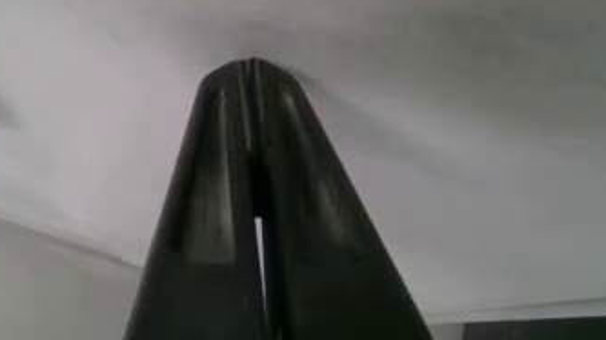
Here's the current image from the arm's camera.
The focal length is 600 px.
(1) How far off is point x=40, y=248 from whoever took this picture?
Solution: 84.6 centimeters
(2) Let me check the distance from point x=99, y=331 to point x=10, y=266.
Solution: 16.3 centimeters
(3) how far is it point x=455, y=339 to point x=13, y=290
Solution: 61.6 centimeters
